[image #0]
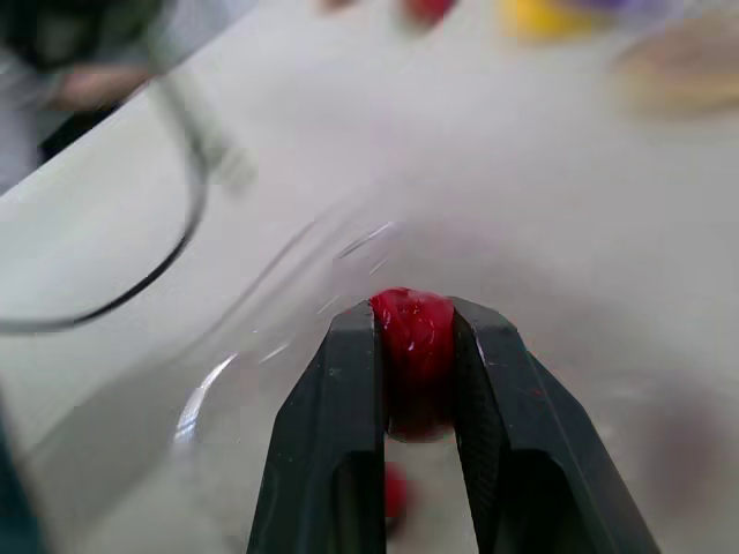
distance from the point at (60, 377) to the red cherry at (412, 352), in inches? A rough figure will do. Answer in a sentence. A straight line from the point at (60, 377) to the red cherry at (412, 352) would be 14 inches long.
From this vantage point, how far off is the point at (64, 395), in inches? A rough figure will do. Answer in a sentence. The point at (64, 395) appears at a camera distance of 13 inches.
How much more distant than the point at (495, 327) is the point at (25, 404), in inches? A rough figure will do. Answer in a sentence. The camera's distance to the point at (25, 404) is greater than its distance to the point at (495, 327) by 10 inches.
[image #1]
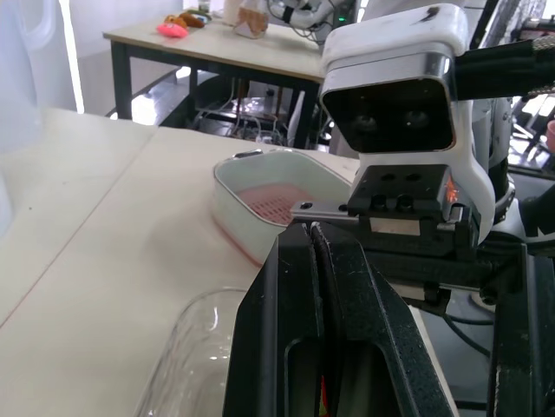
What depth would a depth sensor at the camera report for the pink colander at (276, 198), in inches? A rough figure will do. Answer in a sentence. The pink colander at (276, 198) is at a depth of 18 inches.
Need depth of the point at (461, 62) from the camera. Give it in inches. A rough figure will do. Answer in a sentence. In this image, the depth of the point at (461, 62) is roughly 4 inches.
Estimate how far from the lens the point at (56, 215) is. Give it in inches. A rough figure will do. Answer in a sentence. Looking through the camera, the point at (56, 215) is about 16 inches away.
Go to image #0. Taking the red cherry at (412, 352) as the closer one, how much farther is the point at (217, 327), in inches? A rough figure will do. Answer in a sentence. The depth gap between the red cherry at (412, 352) and the farther point at (217, 327) is 9 inches.
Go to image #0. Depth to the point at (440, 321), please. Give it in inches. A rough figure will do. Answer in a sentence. The camera sees the point at (440, 321) at a depth of 3 inches.
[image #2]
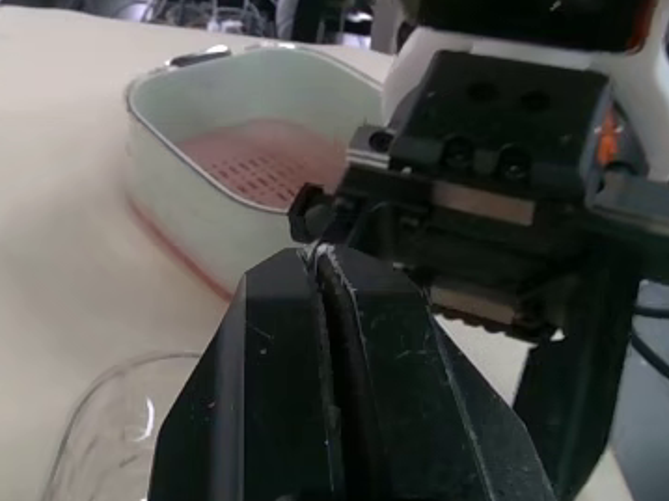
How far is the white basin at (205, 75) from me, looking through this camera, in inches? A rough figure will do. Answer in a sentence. From the look of it, the white basin at (205, 75) is 17 inches from the camera.
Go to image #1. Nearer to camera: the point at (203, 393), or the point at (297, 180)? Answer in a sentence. Of the two, the point at (203, 393) and the point at (297, 180), the one nearest the camera is the point at (203, 393).
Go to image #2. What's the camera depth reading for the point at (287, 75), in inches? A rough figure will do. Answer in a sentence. From the lens, the point at (287, 75) is about 18 inches away.
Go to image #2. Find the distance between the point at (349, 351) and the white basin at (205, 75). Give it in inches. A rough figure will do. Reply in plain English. Straight-line distance, the point at (349, 351) to the white basin at (205, 75): 15 inches.
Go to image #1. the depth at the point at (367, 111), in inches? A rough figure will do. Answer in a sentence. Measured from the camera, the point at (367, 111) is 5 inches away.
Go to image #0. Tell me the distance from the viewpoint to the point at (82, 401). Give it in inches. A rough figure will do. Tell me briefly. The depth at the point at (82, 401) is 12 inches.
